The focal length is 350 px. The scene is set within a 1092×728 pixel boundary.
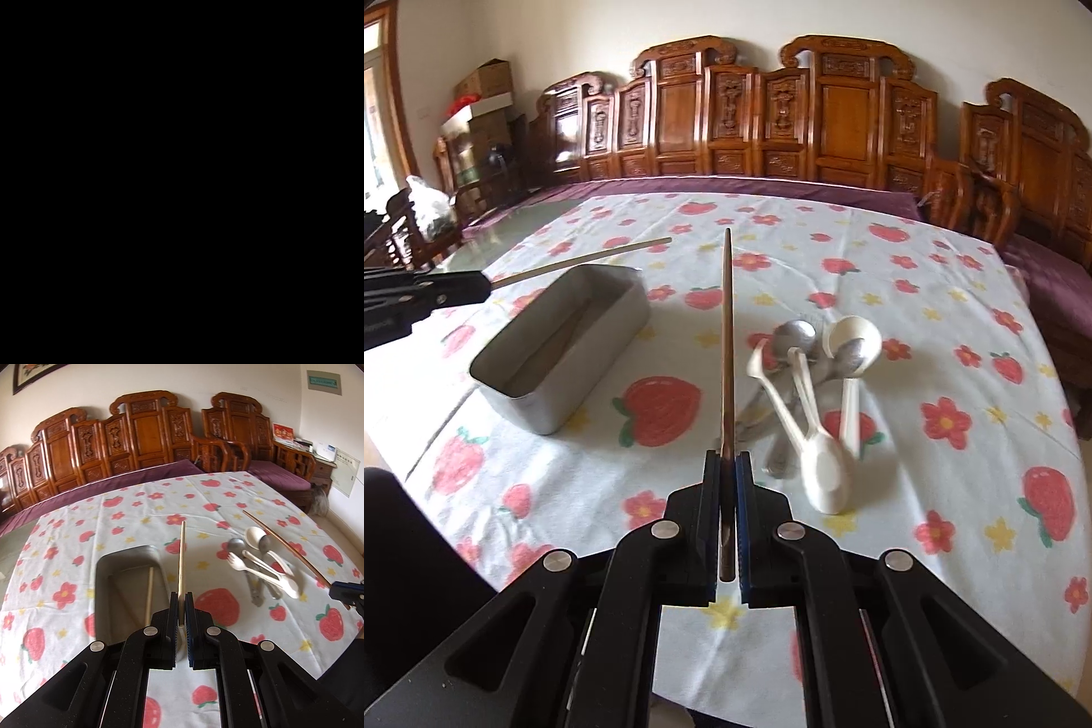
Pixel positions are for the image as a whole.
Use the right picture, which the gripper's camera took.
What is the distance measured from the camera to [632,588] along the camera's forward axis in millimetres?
58

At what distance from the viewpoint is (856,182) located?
111.5 cm

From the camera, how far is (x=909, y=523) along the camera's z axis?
209 millimetres

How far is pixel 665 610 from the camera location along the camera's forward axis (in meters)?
0.179

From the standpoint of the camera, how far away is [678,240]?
0.551 meters

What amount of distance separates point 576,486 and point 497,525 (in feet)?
0.280

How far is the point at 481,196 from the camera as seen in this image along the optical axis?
1368mm

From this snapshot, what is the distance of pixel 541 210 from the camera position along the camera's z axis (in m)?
0.860

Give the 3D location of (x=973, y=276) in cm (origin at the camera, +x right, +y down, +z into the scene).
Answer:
(39.9, -14.7, 44.7)

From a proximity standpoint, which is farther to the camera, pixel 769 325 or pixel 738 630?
pixel 769 325

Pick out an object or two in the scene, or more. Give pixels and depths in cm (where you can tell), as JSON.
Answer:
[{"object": "dark-clothed leg", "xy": [382, 561]}, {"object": "tray", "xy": [595, 369], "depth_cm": 32.1}, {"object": "dark brown chopstick", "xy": [728, 336]}]

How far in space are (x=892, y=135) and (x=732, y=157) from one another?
25.53 inches

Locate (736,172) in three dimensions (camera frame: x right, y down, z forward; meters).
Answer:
(0.036, -0.791, 1.275)

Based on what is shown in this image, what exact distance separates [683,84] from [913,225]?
1.219m

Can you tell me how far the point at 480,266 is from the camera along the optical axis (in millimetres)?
621

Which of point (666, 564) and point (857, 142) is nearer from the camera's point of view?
point (666, 564)

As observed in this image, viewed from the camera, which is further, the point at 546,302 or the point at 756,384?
the point at 546,302

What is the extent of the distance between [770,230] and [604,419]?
1.395 ft
